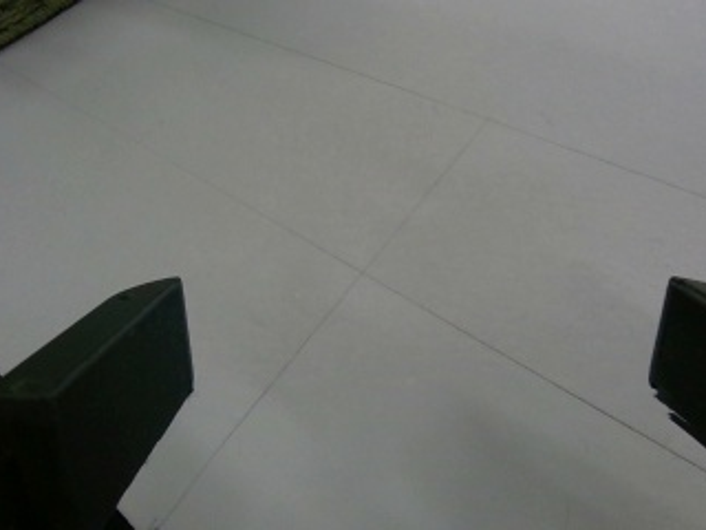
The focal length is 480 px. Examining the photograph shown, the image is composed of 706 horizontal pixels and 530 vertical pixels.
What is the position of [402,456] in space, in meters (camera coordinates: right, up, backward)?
(0.015, -0.058, -0.145)

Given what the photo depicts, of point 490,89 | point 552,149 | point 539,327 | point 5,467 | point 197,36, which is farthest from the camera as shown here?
point 197,36

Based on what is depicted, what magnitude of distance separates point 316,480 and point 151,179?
0.524ft

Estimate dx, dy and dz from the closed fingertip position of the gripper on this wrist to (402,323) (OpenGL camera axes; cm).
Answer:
(0.4, -1.4, -5.7)

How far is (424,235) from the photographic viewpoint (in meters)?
0.19

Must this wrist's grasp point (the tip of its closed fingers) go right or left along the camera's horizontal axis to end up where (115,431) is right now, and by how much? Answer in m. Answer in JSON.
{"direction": "left", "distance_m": 0.048}

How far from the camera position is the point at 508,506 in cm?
13.2

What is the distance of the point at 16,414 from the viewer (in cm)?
5.8

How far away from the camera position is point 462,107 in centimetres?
21.9

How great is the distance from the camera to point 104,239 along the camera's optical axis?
0.22 m

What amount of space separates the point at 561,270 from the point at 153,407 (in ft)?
0.46

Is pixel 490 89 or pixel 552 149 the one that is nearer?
pixel 552 149

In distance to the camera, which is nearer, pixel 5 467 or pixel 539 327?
pixel 5 467

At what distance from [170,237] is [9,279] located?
0.07 meters

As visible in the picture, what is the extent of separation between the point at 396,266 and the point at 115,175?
0.15m

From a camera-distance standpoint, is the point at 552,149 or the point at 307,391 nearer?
the point at 307,391

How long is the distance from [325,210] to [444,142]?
0.200ft

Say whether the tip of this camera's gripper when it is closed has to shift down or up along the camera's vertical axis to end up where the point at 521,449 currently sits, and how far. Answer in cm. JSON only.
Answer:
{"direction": "down", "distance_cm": 4.8}

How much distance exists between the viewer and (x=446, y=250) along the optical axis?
7.12 inches

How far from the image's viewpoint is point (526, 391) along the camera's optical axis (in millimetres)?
148

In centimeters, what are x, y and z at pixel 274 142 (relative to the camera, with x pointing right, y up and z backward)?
(-3.7, 5.8, -22.9)

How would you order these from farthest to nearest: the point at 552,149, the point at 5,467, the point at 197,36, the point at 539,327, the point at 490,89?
the point at 197,36 > the point at 490,89 > the point at 552,149 > the point at 539,327 > the point at 5,467

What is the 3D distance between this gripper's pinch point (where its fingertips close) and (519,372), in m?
0.06

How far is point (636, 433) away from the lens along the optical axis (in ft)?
0.44

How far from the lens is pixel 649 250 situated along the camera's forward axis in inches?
6.47

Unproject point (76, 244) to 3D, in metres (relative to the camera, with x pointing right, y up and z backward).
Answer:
(-0.123, 0.009, -0.218)

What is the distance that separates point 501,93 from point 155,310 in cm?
19.2
